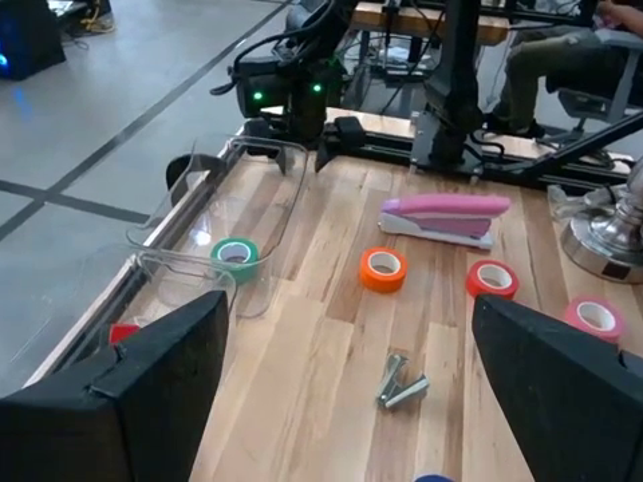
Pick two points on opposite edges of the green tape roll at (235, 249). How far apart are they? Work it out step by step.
Physical size ~ 6.6 cm
Edge pixels: (222, 239), (255, 275)
Apparent size = sqrt((255 - 222)**2 + (275 - 239)**2) = 49 px
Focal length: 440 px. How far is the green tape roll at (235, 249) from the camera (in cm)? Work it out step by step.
Distance = focal length * physical size / apparent size = 440 * 6.6 / 49 = 59.3 cm
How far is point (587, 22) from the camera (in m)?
1.67
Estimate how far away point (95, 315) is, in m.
0.51
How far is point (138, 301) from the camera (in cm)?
53.9
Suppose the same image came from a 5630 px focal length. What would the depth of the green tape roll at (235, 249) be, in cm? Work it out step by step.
Distance = focal length * physical size / apparent size = 5630 * 6.6 / 49 = 758.3 cm
